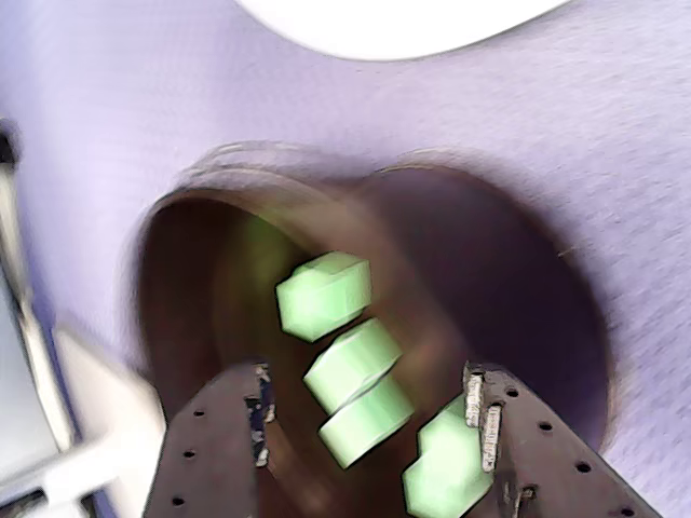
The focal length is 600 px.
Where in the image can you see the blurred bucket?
(215,162)

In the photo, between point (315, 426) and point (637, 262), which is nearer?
point (637, 262)

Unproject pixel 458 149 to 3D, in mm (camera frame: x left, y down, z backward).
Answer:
(-24, -37, -202)

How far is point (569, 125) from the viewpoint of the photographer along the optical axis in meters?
0.17

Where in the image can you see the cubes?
(323, 292)

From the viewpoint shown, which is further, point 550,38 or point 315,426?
point 315,426

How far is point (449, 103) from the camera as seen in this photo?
198 mm

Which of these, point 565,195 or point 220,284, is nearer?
point 565,195

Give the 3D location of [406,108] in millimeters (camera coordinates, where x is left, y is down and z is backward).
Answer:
(-7, -54, -211)

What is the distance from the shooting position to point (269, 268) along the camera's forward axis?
268 mm

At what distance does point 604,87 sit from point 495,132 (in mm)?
44

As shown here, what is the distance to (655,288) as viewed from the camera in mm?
166

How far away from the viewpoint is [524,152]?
0.606 ft

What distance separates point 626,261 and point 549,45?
7.1 cm

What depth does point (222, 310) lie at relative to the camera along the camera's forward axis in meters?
0.27

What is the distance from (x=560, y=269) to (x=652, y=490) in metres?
0.10

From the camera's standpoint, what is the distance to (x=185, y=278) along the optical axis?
253 mm

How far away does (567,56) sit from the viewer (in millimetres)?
162

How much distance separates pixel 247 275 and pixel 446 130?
119 mm
